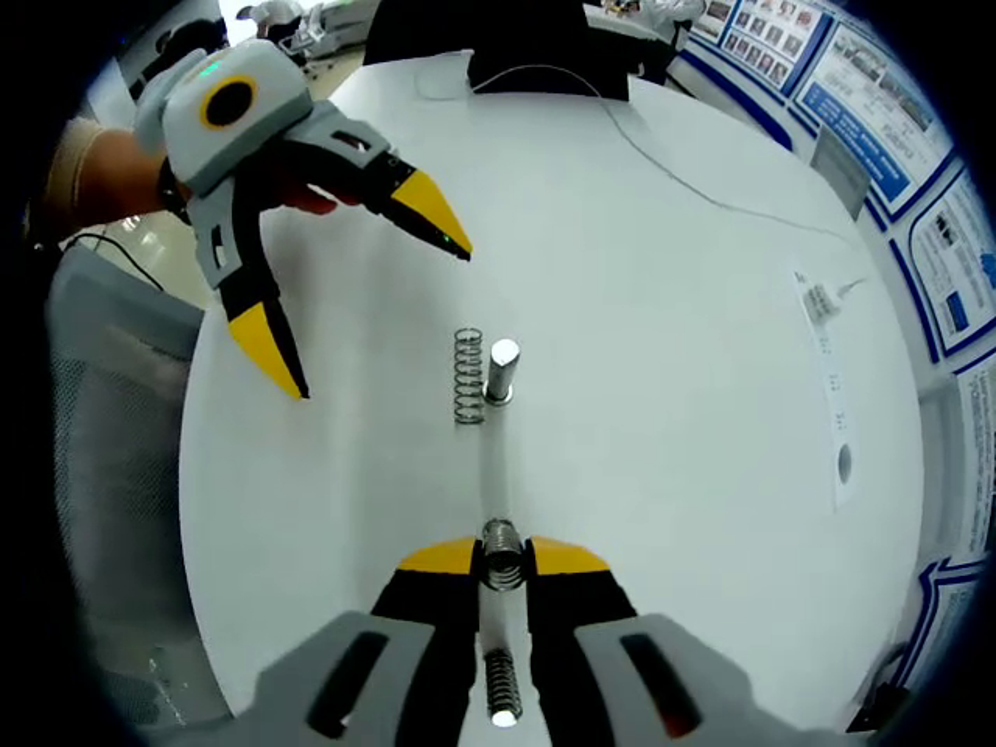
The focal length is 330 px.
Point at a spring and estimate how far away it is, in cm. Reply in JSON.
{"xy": [469, 361], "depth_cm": 18.6}
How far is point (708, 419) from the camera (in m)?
0.19
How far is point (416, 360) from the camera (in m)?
0.18
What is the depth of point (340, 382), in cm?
17.8
